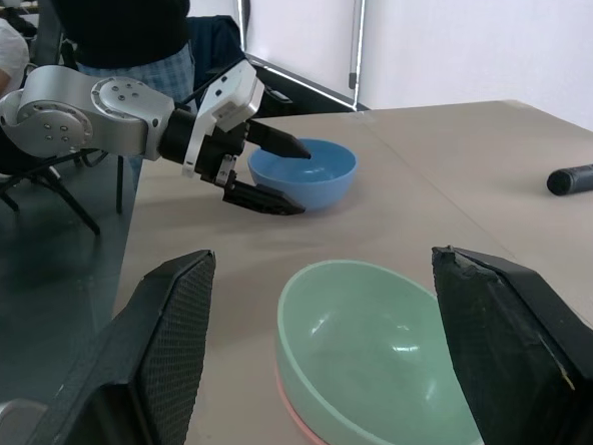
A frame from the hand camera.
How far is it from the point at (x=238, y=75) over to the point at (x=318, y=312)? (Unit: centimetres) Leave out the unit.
18.9
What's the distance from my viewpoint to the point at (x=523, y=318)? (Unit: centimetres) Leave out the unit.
6.6
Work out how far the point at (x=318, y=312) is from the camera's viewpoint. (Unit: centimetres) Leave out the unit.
27.0
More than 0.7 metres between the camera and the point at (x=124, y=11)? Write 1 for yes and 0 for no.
1
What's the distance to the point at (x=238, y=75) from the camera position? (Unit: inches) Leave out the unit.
12.0
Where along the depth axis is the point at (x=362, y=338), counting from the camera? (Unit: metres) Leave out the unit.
0.277
